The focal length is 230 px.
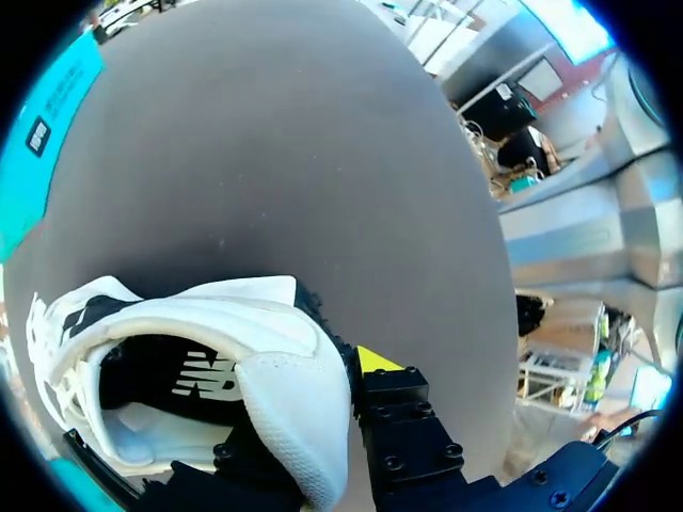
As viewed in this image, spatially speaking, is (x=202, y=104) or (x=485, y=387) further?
(x=485, y=387)

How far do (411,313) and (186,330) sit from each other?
0.19m

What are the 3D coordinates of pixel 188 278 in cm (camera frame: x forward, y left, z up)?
(15.4, 12.3, -1.4)

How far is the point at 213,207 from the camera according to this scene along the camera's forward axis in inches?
6.52

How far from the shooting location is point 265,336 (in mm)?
73

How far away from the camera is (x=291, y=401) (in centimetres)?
6.0

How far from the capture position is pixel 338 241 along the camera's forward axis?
0.19 m

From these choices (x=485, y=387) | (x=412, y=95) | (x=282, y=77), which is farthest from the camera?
(x=412, y=95)

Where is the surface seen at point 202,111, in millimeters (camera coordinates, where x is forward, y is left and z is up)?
(168, 147, 161)

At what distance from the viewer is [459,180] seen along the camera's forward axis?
24.8cm

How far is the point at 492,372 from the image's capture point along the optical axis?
0.23 m

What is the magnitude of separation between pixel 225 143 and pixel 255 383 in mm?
205

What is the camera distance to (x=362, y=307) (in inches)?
7.55

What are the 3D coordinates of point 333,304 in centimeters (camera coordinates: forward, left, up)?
(18.5, 0.5, -3.6)

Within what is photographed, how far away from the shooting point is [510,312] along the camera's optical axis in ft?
0.83

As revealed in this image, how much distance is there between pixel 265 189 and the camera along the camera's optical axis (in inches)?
7.07

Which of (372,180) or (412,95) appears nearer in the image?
(372,180)

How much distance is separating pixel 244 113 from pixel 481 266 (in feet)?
1.06

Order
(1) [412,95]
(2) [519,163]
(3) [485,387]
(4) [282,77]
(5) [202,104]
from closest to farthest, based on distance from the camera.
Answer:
(5) [202,104] < (4) [282,77] < (3) [485,387] < (1) [412,95] < (2) [519,163]

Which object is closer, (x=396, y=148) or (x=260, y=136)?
(x=260, y=136)

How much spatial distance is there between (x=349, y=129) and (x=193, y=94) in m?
0.19

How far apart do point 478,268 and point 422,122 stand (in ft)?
0.67

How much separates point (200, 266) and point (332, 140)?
170 mm
